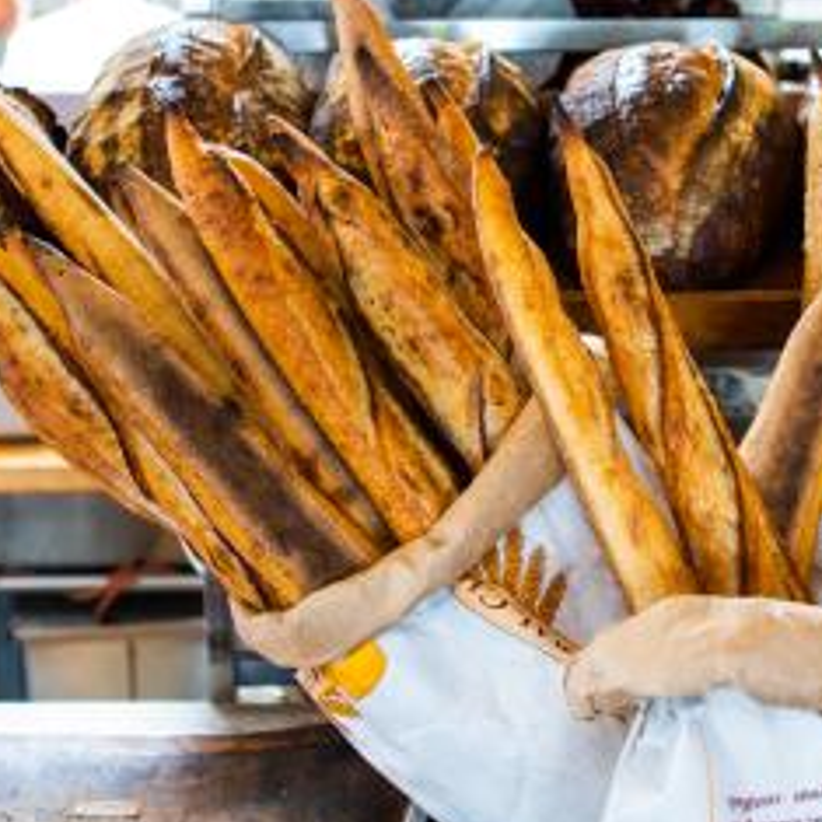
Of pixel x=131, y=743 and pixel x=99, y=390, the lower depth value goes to pixel x=99, y=390.
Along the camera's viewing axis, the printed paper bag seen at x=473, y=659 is 1.99 metres out.
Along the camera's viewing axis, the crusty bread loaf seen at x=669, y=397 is 1.99 metres out.
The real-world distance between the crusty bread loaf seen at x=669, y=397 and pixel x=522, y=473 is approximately 0.12 metres.
